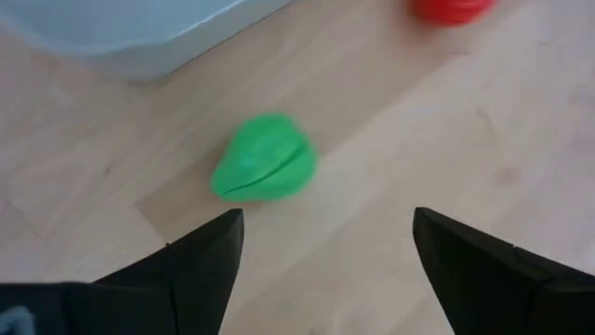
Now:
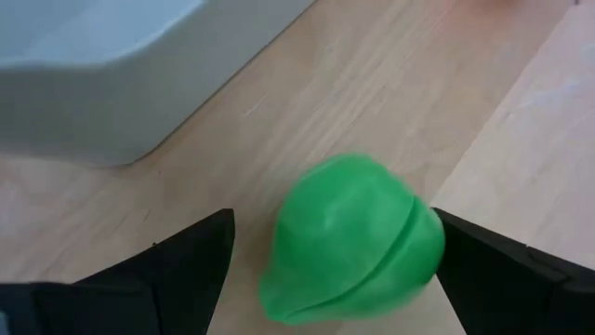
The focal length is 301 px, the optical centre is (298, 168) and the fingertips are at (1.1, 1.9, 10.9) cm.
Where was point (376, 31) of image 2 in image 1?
[324, 36]
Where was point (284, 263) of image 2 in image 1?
[230, 163]
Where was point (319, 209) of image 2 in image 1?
[254, 138]
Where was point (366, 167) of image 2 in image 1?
[285, 125]
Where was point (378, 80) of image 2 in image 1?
[315, 70]
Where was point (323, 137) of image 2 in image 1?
[272, 97]
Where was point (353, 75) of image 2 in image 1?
[301, 63]
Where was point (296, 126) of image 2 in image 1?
[257, 86]
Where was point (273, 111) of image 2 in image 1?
[245, 71]
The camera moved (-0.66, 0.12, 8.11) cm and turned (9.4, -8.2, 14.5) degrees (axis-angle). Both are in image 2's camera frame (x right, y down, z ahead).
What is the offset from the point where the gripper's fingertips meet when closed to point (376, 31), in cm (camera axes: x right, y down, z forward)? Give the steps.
In image 1: (324, 36)
Lens distortion: small
Without the rotation = (324, 36) rotated by (-9.4, 8.2, -14.5) degrees = (338, 82)
Parallax in y = 82 − 31 = 51 px
Pixels from centre = 82 − 168 = -86 px
Depth = (focal length × move down − pixels from centre × move ahead) / parallax = (301 × 0.12 − (-86) × 8.11) / 51 = (36.12 − (-697.46)) / 51 = 733.58 / 51 = 14.4 cm
Right of the camera = (x − centre x) × depth / focal length = (376 − 298) × 14.4 / 301 = 3.7 cm
Down from the camera = (y − centre y) × depth / focal length = (31 − 168) × 14.4 / 301 = -6.6 cm
From the fingertips = (right, down, depth) − fingertips = (3.7, -6.6, 14.4) − (1.1, 1.9, 10.9) = (2.6, -8.5, 3.5) cm
Between the fingers? no
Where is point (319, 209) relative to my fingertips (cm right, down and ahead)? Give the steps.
In image 1: (254, 138)
Lens distortion: small
Without the rotation = (254, 138) rotated by (-9.4, 8.2, -14.5) degrees = (297, 194)
Parallax in x = 297 − 319 = -22 px
Pixels from centre = 297 − 298 = -1 px
Depth = (focal length × move right − pixels from centre × move ahead) / parallax = (301 × (-0.66) − (-1) × 8.11) / (-22) = (-198.66 − (-8.11)) / (-22) = -190.55 / (-22) = 8.7 cm
Right of the camera = (x − centre x) × depth / focal length = (319 − 298) × 8.7 / 301 = 0.6 cm
Down from the camera = (y − centre y) × depth / focal length = (209 − 168) × 8.7 / 301 = 1.2 cm
From the fingertips = (right, down, depth) − fingertips = (0.6, 1.2, 8.7) − (1.1, 1.9, 10.9) = (-0.5, -0.7, -2.2) cm
Between the fingers? maybe
